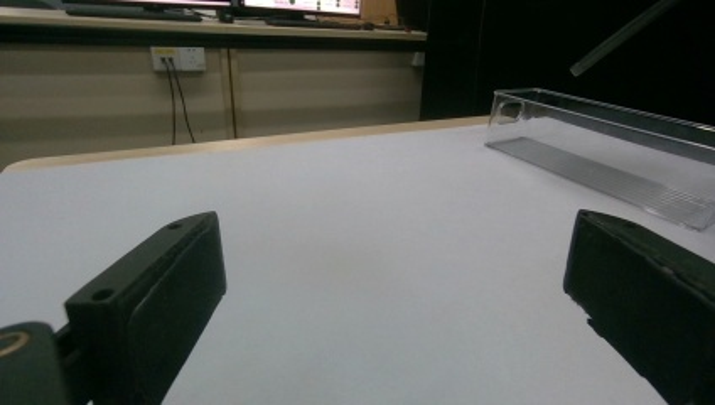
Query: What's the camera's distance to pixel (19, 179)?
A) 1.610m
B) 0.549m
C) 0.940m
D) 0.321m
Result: D
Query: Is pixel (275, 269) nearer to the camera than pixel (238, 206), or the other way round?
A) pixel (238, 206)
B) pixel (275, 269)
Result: B
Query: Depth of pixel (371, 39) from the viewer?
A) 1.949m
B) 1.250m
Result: B
